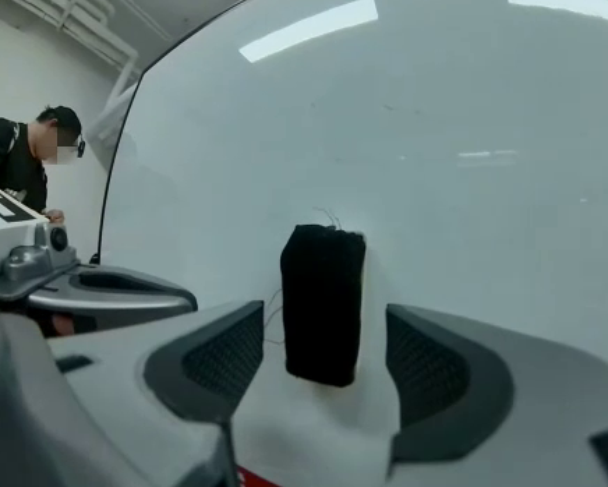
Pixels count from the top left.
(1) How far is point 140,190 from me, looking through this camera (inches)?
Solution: 14.3
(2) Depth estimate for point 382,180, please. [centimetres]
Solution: 16.6
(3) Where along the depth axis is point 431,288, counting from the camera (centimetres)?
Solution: 15.2
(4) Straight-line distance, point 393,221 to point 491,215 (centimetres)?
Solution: 8.1
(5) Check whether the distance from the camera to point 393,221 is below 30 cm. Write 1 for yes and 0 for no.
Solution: 1
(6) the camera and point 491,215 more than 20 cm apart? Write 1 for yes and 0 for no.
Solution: 0
